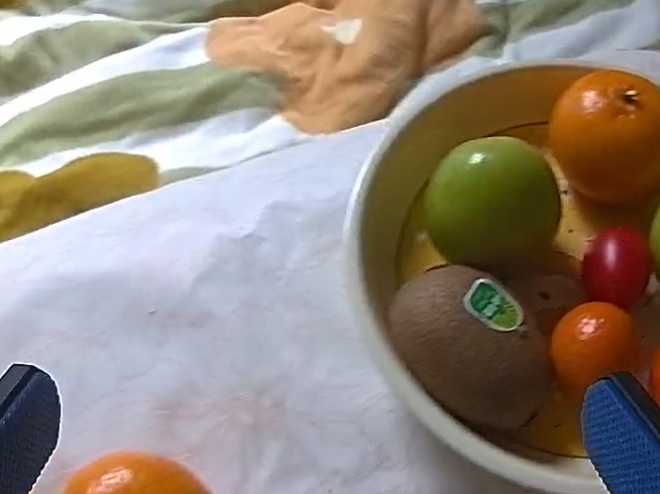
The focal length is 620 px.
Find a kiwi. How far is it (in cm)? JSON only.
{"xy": [463, 336], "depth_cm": 19.1}
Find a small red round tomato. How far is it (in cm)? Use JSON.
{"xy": [615, 267], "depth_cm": 21.6}
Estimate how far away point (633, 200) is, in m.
0.239
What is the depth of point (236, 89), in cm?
57.4
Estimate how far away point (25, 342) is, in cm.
25.4
